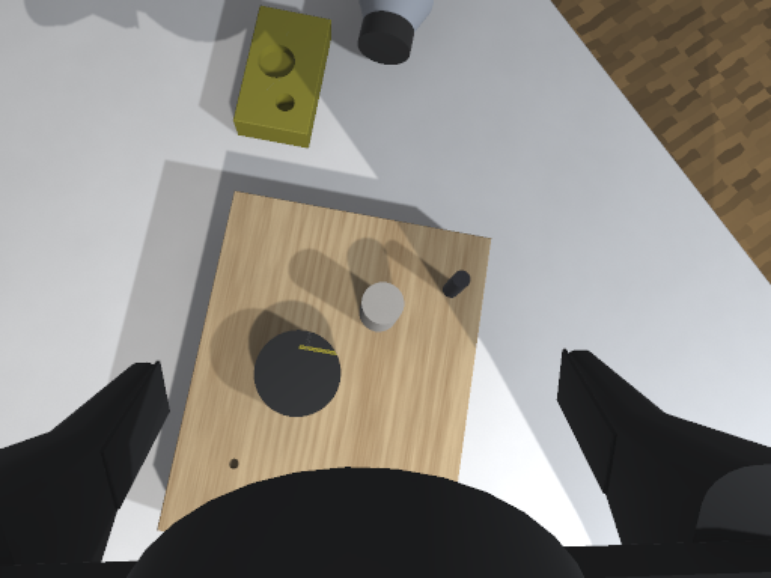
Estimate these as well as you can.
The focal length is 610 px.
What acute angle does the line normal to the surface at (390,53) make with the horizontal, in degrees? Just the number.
0
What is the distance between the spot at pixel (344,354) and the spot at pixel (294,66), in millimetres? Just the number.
163
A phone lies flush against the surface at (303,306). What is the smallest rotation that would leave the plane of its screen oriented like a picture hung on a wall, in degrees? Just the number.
90
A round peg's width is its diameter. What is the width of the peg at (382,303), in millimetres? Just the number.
19
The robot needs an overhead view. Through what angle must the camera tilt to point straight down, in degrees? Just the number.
12
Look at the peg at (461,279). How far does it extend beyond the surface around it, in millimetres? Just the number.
26
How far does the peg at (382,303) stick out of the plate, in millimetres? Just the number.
29
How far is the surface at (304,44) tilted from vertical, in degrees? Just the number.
90
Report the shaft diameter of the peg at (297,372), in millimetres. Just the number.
39
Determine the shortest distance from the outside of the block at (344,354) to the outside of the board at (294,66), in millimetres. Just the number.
44
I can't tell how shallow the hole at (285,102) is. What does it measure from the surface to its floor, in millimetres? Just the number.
13
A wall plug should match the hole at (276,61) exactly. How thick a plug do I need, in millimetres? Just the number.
20
